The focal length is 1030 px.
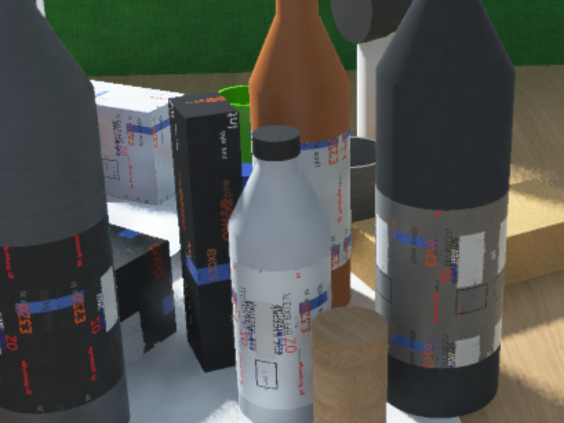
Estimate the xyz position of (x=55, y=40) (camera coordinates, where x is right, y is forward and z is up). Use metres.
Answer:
(-0.129, 0.600, 0.098)

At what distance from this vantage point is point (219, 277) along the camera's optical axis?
28.87 inches

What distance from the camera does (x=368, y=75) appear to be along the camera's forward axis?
1027mm

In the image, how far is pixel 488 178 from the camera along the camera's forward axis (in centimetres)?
63.0

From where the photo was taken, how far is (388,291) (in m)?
0.679

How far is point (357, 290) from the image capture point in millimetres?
863

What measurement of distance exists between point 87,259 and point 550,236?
1.349 ft

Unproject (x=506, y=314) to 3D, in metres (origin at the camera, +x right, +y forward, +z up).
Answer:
(0.181, 0.819, -0.084)

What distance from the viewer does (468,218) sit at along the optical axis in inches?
25.01

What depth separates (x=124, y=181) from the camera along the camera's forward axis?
3.423 feet

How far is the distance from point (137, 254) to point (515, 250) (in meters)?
0.309

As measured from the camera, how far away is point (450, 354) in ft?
2.215

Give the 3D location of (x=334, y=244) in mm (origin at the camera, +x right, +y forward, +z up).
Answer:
(41, 804, -26)

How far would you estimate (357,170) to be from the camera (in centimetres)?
86.5

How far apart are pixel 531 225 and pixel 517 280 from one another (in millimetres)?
48
